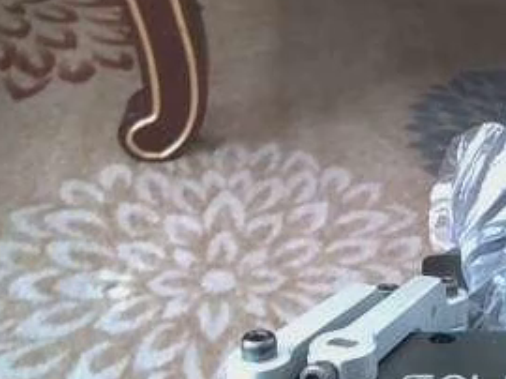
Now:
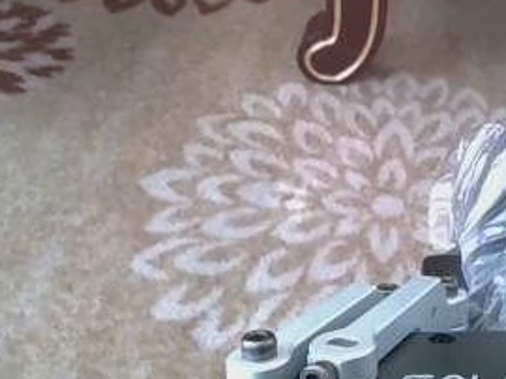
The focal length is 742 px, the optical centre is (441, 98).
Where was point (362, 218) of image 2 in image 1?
[191, 297]
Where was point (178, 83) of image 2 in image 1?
out of view
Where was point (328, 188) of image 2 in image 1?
[155, 270]
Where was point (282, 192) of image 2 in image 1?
[105, 280]
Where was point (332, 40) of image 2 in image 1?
[153, 117]
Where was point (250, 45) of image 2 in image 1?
[68, 129]
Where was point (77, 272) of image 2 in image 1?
out of view
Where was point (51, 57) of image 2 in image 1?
out of view
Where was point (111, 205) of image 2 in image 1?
out of view
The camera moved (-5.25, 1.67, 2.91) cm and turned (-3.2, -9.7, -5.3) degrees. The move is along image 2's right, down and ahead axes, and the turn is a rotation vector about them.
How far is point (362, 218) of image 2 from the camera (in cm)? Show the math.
In image 1: (191, 297)
Lens distortion: small
Without the rotation = (191, 297) rotated by (3.2, 9.7, 5.3) degrees = (312, 229)
Disparity in x = 312 − 362 = -50 px
Pixels from centre = 312 − 441 = -129 px
Depth = (focal length × move right − pixels from centre × move ahead) ÷ disparity = (742 × (-5.25) − (-129) × 2.91) ÷ (-50) = (-3895.5 − (-375.39)) ÷ (-50) = -3520.11 ÷ (-50) = 70.4 cm
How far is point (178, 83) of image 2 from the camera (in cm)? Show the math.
In image 1: out of view, so can't triangulate
Depth by eye ≈ 81.7 cm
